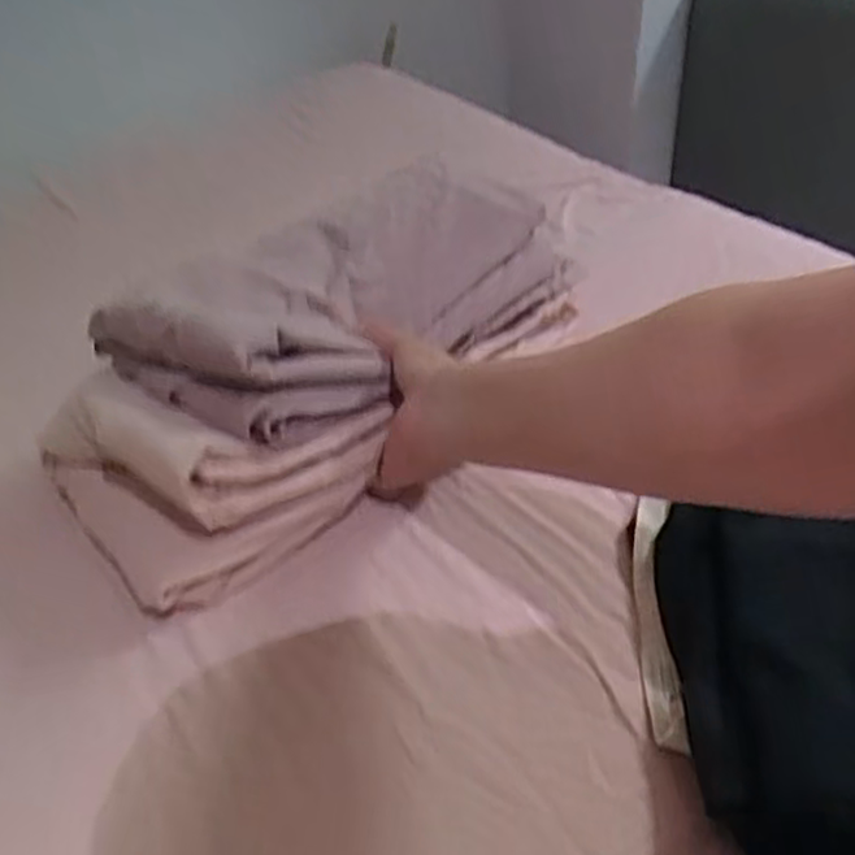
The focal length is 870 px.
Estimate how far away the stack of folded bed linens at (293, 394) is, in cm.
59.8
